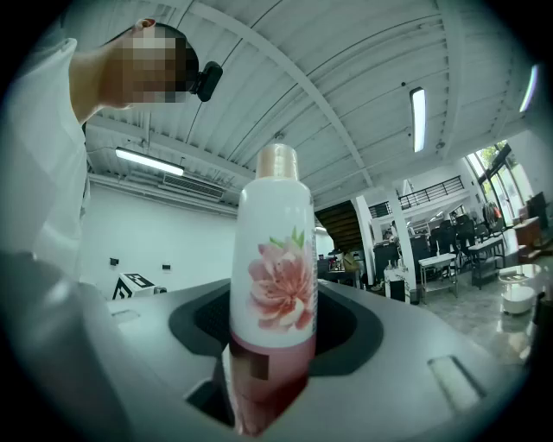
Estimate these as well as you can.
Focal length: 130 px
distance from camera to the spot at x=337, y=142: 183 cm
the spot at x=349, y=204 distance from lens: 378 cm
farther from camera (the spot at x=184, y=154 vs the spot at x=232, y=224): The spot at x=232, y=224
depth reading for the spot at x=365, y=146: 185 cm
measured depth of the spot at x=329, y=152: 205 cm
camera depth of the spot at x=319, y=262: 356 cm
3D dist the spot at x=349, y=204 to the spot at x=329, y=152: 231 cm
